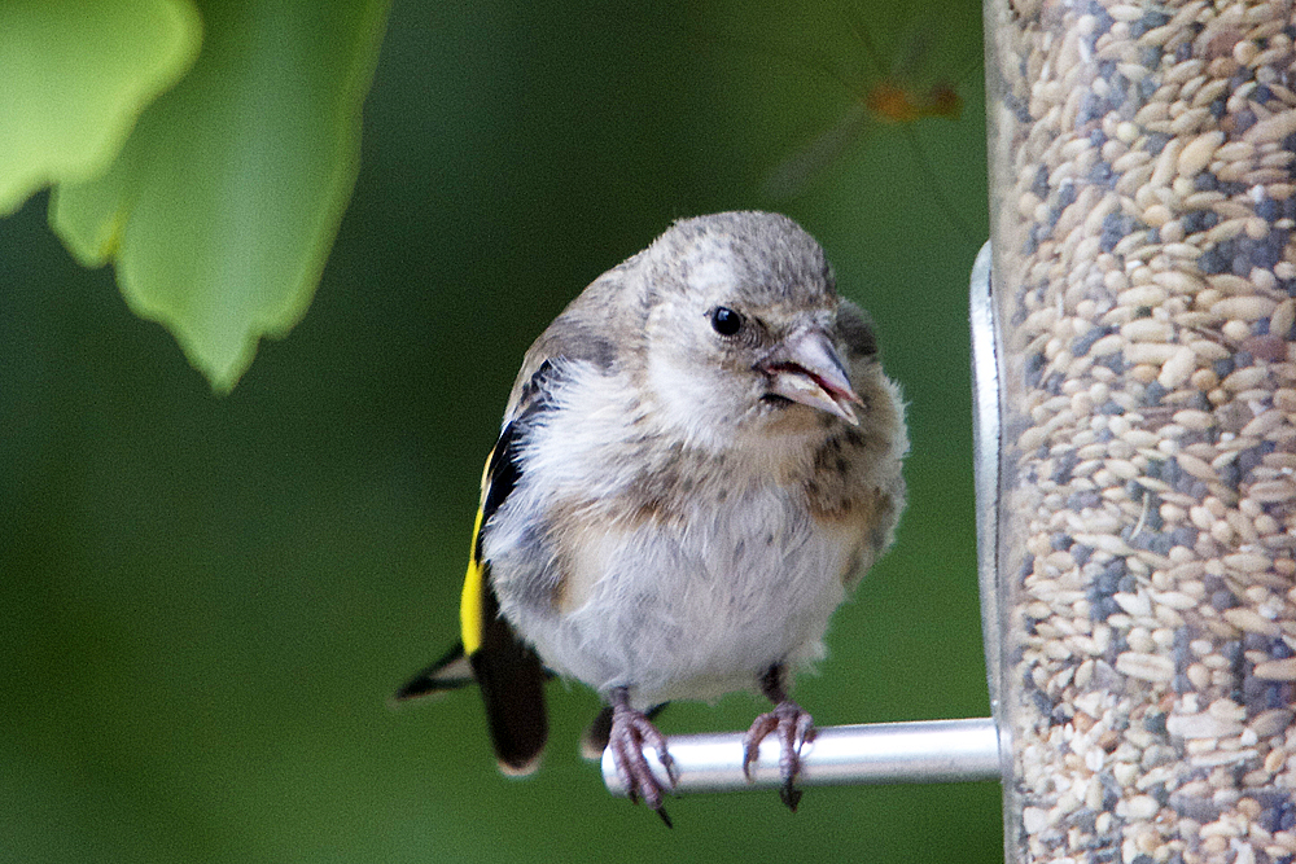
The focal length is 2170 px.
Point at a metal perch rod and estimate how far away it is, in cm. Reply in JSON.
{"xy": [832, 757], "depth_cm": 27.1}
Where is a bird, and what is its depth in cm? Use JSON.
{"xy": [681, 496], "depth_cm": 30.9}
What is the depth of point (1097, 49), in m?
0.256
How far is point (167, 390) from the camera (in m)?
0.400
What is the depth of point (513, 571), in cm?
33.2
